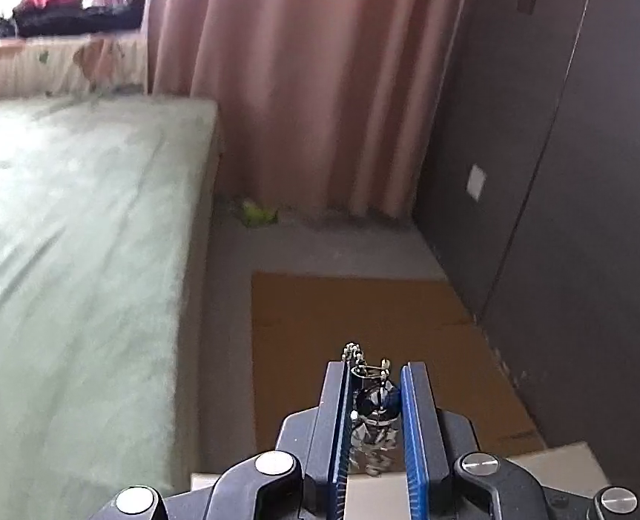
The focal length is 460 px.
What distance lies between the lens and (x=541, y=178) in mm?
1048

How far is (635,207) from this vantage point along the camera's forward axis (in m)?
0.740

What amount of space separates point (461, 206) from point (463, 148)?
0.199m

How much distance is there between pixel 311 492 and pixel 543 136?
1171 mm

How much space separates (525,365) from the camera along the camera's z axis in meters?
1.082

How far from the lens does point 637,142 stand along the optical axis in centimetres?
72.8

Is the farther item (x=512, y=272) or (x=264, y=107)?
(x=264, y=107)

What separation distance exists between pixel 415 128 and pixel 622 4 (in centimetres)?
92.2

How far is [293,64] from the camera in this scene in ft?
4.643

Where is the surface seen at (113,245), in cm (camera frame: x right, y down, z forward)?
(-33.4, -2.3, 68.5)

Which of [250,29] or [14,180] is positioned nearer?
[14,180]

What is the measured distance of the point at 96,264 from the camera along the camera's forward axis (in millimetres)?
636

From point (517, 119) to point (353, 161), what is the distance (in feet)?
2.140

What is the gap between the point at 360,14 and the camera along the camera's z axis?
1318 millimetres

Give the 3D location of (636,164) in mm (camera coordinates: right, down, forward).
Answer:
(622, -193, 733)

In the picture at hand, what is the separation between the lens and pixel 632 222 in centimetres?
74.6

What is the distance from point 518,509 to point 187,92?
1.622 m

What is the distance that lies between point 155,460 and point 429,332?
3.340 feet

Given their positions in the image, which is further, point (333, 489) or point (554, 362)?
point (554, 362)

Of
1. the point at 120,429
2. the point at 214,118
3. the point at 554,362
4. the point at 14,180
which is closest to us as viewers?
the point at 120,429

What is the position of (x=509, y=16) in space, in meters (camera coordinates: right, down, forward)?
(0.555, -0.746, 1.159)

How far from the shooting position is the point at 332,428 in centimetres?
9.1

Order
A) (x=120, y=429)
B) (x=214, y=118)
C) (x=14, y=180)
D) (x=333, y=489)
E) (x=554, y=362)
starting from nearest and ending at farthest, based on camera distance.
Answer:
(x=333, y=489) < (x=120, y=429) < (x=14, y=180) < (x=554, y=362) < (x=214, y=118)
